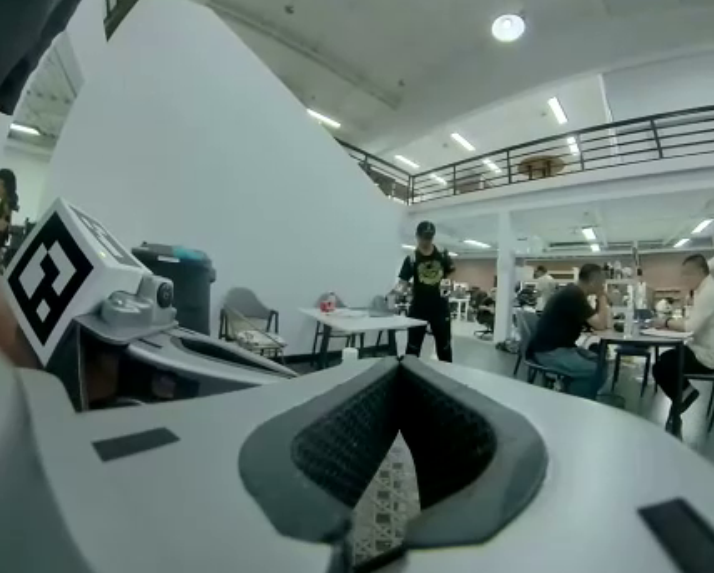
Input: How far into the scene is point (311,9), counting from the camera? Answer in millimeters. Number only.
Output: 3083
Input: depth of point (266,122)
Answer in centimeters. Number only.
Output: 224.3
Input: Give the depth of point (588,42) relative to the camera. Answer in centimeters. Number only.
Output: 189.9
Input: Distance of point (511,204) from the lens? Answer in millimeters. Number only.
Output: 3608
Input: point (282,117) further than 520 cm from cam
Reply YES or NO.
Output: NO
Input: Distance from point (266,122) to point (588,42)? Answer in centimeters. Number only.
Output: 542.0
